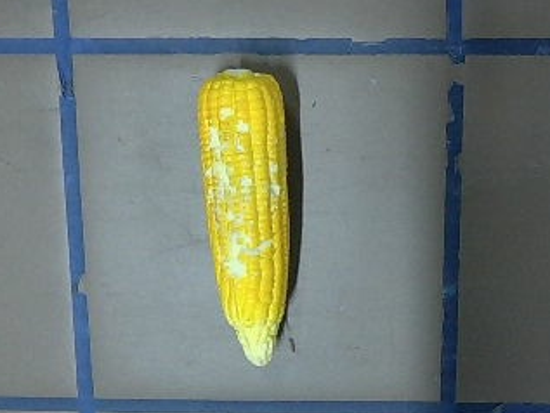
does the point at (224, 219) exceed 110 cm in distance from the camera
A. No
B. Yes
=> A.
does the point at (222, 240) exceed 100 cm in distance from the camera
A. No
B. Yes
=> A.
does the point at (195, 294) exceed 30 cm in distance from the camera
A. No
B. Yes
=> B.
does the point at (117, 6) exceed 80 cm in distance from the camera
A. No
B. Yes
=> A.
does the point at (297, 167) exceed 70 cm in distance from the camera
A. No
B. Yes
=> A.
